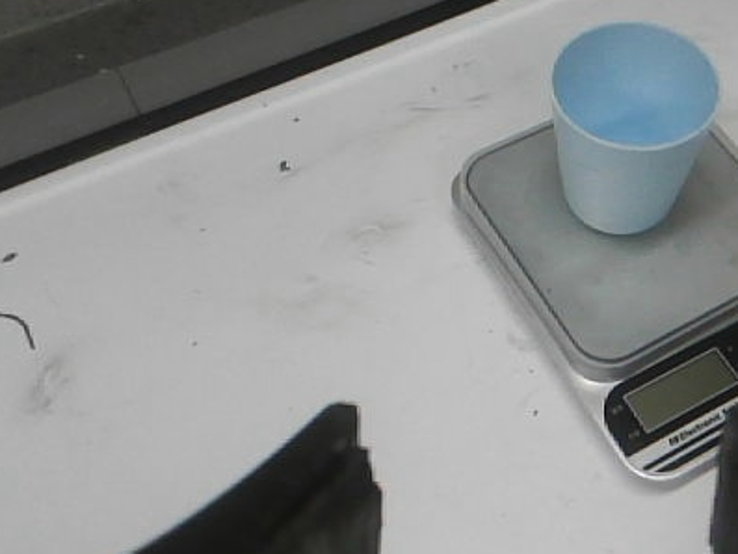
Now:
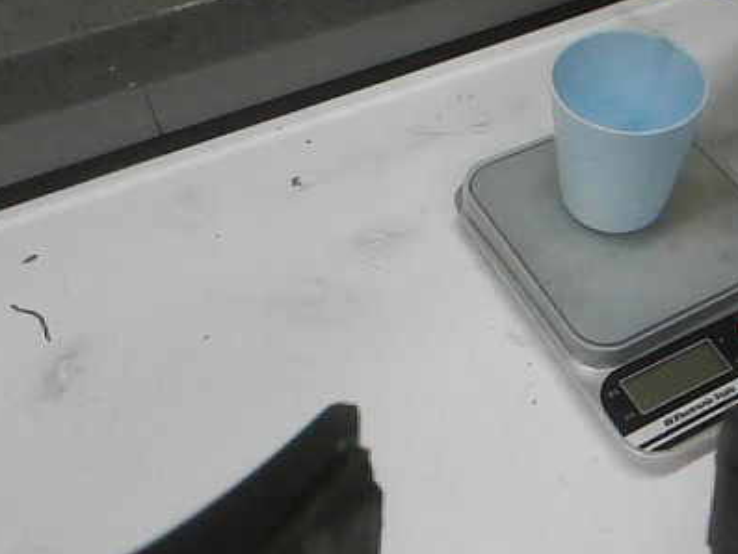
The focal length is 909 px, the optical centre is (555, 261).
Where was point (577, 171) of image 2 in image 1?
[579, 176]
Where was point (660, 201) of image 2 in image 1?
[668, 201]
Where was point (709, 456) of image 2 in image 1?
[713, 470]
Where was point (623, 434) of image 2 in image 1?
[627, 454]
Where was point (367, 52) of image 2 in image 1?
[355, 19]
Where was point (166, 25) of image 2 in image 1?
[135, 7]
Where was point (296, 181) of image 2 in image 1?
[284, 165]
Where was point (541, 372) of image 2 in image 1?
[543, 380]
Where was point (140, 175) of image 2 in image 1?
[120, 160]
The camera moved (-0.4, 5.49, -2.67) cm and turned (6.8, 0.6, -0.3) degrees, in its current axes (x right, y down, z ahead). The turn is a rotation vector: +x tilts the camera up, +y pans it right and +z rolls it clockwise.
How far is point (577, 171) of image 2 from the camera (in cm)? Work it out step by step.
In image 1: (579, 176)
Lens distortion: small
Corrected for the turn = (579, 176) rotated by (-6.8, -0.6, 0.3) degrees = (570, 284)
Disparity in y = 284 - 171 = 113 px
Pixels from centre = 284 - 261 = 23 px
Depth = (focal length * move down - pixels from centre * move ahead) / disparity = (909 * 5.49 - 23 * (-2.67)) / 113 = (4990.41 - (-61.41)) / 113 = 5051.82 / 113 = 44.7 cm
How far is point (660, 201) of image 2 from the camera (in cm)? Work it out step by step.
In image 1: (668, 201)
Lens distortion: small
Corrected for the turn = (668, 201) rotated by (-6.8, -0.6, 0.3) degrees = (658, 310)
Disparity in y = 310 - 201 = 109 px
Pixels from centre = 310 - 261 = 49 px
Depth = (focal length * move down - pixels from centre * move ahead) / disparity = (909 * 5.49 - 49 * (-2.67)) / 109 = (4990.41 - (-130.83)) / 109 = 5121.24 / 109 = 47.0 cm
